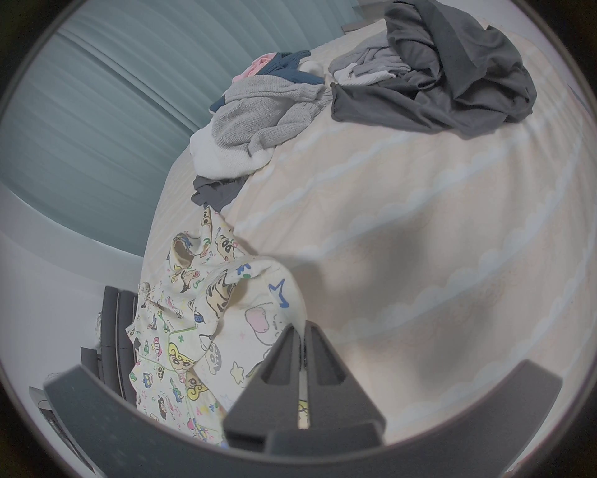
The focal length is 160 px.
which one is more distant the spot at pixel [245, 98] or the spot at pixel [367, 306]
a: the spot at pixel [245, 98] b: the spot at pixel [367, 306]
a
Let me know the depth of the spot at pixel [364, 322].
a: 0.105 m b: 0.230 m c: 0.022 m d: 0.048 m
a
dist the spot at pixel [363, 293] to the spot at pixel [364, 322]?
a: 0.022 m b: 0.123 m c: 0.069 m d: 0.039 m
a
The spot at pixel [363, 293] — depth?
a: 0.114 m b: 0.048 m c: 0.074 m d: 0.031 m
a
